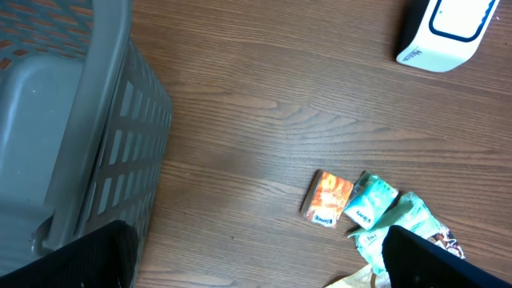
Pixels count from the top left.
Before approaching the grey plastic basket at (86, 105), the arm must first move 3.0 inches to the left and 1.5 inches up.
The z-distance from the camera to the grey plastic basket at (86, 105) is 4.5 inches.
